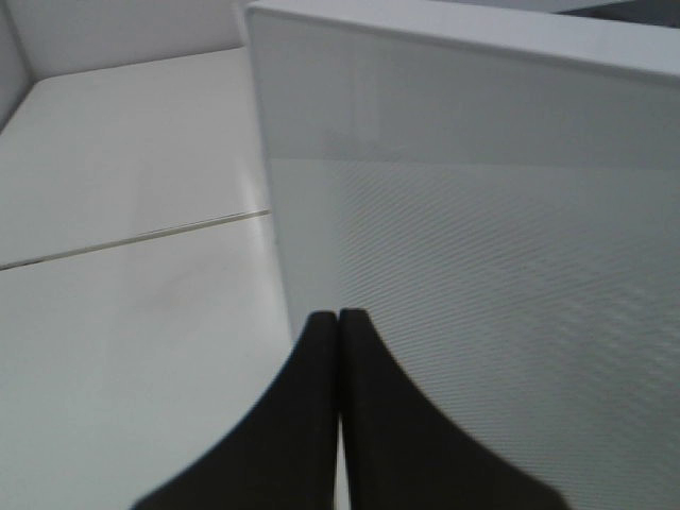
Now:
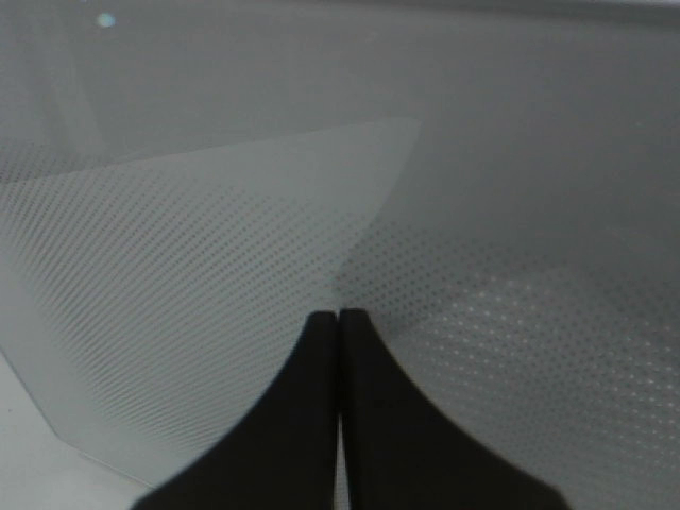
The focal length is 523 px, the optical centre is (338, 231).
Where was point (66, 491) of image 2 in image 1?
hidden
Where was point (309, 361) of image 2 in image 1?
on the gripper
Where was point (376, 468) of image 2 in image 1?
on the gripper
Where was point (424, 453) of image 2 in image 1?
on the gripper
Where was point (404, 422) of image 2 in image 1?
on the gripper
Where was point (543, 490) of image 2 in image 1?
on the gripper
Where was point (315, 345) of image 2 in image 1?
on the gripper
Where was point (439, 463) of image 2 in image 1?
on the gripper
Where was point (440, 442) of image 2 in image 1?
on the gripper
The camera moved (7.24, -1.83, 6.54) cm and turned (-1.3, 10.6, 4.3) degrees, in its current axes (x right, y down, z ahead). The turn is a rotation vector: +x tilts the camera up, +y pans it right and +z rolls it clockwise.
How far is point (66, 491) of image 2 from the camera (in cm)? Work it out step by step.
Same point in image 1: hidden, so can't triangulate
Estimated depth ≈ 27.0 cm
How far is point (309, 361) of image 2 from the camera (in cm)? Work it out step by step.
Same point in image 1: it moves with the camera, so can't triangulate
Estimated depth ≈ 9.4 cm
